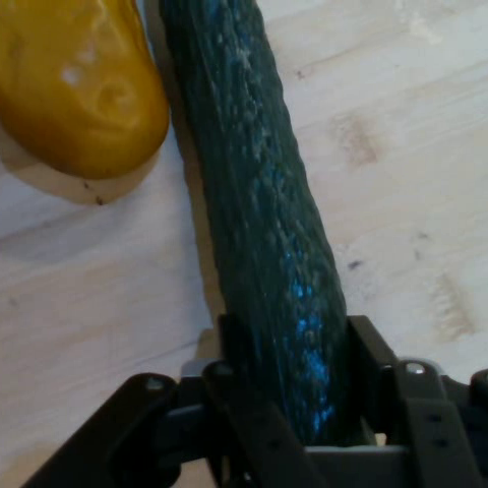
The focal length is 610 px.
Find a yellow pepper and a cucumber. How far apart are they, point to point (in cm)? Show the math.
Yellow pepper: pixel (71, 80), depth ≈ 19.6 cm
Cucumber: pixel (279, 280), depth ≈ 16.4 cm
Gap in the image plane ≈ 8.6 cm
Depth gap = 19.6 − 16.4 = 3.2 cm
Total distance = √(gap in the image plane² + depth gap²) = √(8.6² + 3.2²) = 9.2 cm
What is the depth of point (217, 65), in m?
0.191
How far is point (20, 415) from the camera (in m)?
0.216
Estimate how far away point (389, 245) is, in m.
0.229
